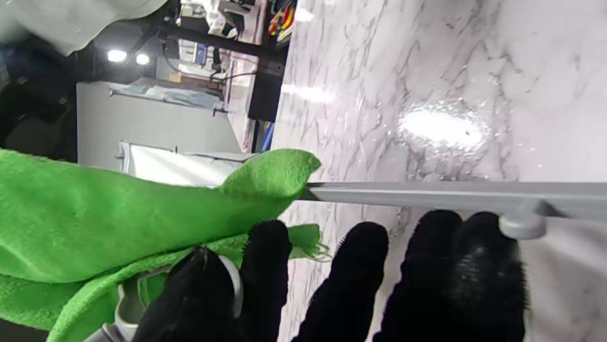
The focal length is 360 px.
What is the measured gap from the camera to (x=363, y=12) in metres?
0.42

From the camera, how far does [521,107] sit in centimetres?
19.3

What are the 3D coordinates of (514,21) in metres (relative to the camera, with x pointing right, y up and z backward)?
(0.114, 0.080, -0.208)

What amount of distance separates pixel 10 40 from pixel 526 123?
1.021 ft

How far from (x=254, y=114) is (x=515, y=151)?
117.6 centimetres

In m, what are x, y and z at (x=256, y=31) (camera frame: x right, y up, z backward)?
(-0.196, 0.557, -1.498)

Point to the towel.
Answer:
[70, 217]

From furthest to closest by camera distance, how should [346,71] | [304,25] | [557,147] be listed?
[304,25]
[346,71]
[557,147]

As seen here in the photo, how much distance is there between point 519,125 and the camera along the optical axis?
192mm

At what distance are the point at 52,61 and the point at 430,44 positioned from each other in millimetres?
270

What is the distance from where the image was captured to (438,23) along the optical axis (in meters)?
0.28

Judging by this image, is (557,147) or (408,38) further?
(408,38)

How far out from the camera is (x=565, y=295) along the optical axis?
6.01 inches

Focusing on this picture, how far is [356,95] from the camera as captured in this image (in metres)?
0.41

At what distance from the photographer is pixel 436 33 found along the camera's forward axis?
27.8 cm

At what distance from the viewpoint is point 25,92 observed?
21.8cm

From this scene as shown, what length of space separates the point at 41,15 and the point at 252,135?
1341mm

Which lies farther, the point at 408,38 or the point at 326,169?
the point at 326,169
